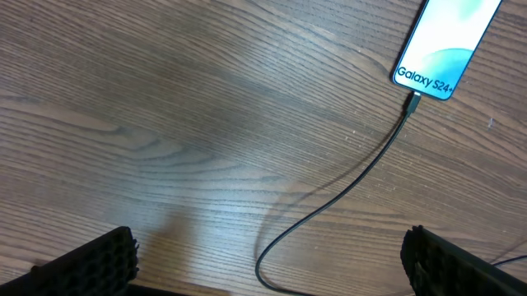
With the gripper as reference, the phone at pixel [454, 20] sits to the right.
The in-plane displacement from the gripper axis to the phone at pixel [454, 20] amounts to 19 centimetres right and 7 centimetres up.
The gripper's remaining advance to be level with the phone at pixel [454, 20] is 22 centimetres.
